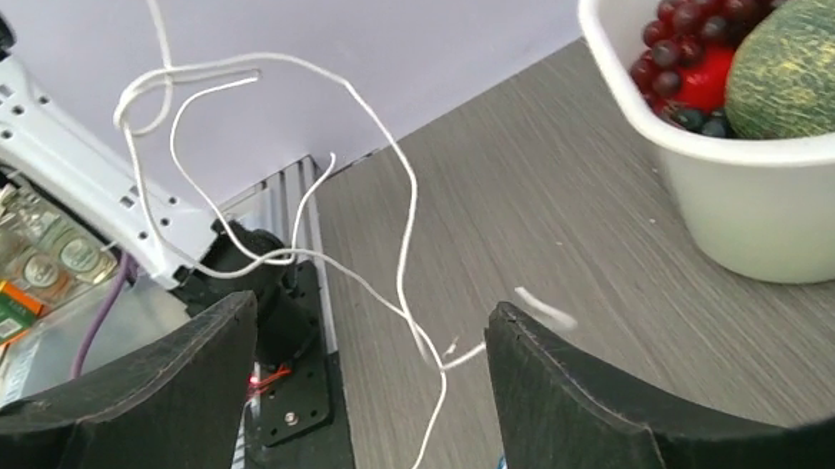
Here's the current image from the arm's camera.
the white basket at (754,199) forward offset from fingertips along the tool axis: 12.3cm.
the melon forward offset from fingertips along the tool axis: 21.0cm.
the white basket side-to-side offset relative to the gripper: Right 19.9cm.
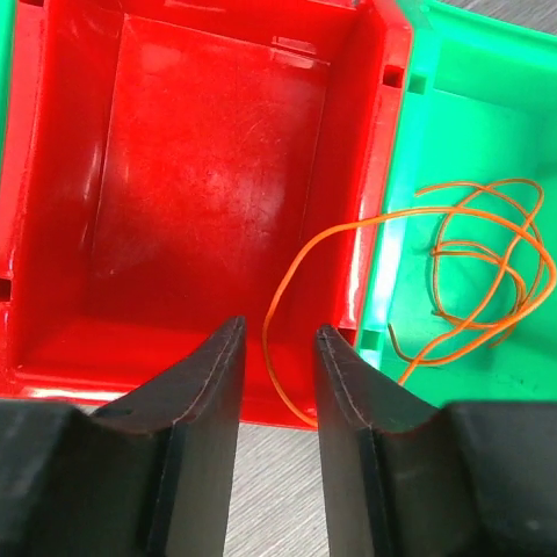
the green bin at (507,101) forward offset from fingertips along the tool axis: 13.5cm.
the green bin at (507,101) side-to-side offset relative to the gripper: Right 11.5cm.
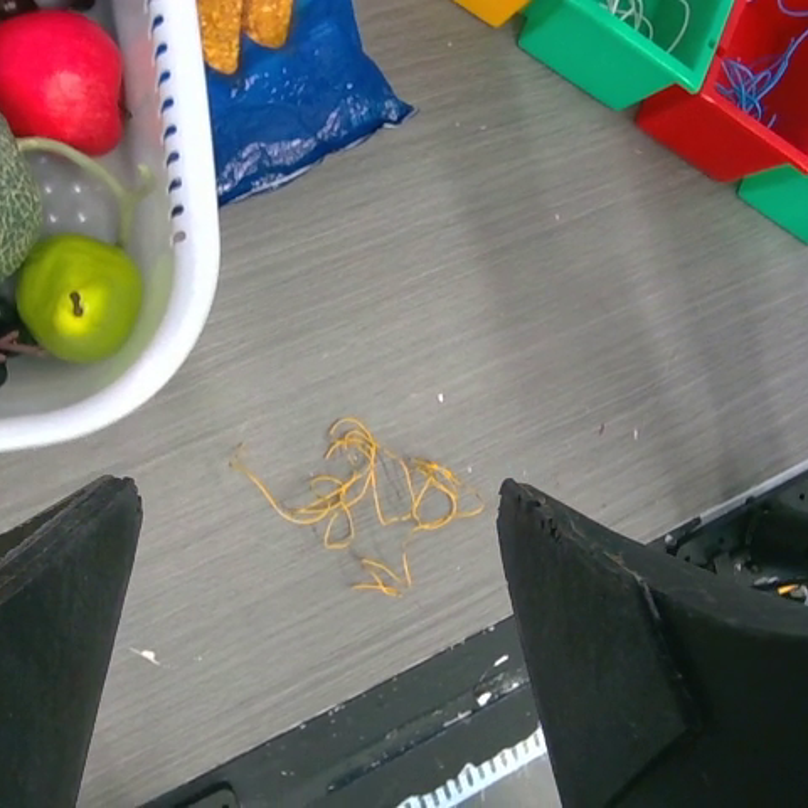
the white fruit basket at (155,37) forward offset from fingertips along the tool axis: 23.1cm.
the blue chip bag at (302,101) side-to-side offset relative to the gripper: Left 1.3cm.
